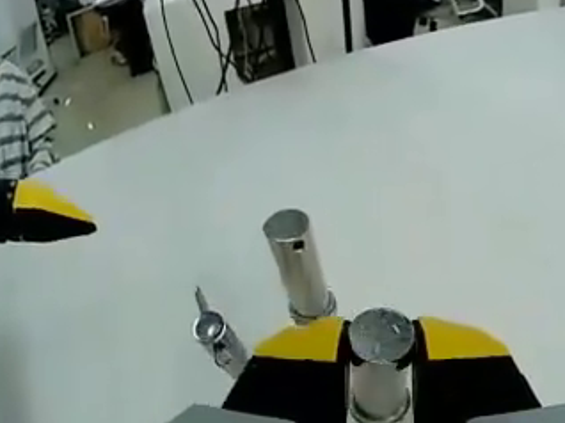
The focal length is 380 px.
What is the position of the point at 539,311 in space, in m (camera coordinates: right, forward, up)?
(0.131, 0.161, -0.059)

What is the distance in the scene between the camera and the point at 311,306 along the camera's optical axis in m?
0.189

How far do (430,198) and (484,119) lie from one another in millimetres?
127

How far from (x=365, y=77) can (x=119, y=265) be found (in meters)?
0.340

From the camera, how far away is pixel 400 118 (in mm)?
336

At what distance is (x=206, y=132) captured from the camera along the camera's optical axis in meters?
0.386

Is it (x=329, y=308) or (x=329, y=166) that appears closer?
(x=329, y=308)

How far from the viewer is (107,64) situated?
12.971 feet

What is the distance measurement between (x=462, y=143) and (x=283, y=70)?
535 millimetres

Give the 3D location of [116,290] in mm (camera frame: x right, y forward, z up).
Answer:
(-116, 239, -57)

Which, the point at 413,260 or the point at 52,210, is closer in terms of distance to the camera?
the point at 52,210

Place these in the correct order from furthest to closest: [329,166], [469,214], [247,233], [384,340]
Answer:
[329,166], [247,233], [469,214], [384,340]

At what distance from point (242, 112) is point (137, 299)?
24.6 cm

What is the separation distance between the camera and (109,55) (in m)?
4.192

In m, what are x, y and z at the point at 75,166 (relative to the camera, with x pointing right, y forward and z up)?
(-0.245, 0.392, 0.042)

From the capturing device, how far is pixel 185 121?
416mm

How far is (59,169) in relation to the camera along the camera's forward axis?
15.52 inches

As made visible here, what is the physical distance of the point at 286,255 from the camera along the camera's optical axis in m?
0.164

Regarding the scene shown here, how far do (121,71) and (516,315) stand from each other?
4066 millimetres

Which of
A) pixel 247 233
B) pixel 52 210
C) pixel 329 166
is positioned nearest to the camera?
pixel 52 210

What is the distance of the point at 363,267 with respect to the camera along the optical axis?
0.216m

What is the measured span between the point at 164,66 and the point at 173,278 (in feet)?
6.024
